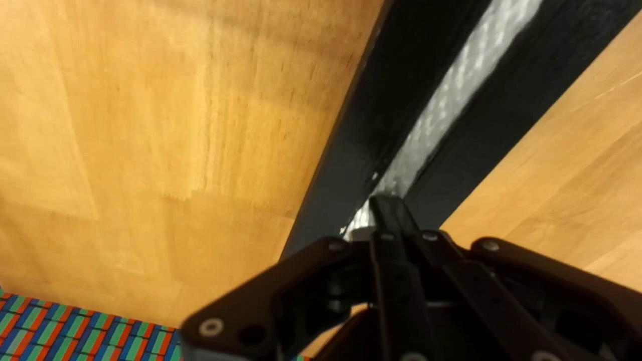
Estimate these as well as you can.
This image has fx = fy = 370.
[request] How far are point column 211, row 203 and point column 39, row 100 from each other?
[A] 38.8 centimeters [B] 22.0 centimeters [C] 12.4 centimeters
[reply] C
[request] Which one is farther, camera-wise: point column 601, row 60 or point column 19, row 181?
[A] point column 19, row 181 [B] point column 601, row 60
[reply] A
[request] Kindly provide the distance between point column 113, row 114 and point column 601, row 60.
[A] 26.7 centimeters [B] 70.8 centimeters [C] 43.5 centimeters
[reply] A
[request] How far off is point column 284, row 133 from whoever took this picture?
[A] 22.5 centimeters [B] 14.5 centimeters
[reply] A
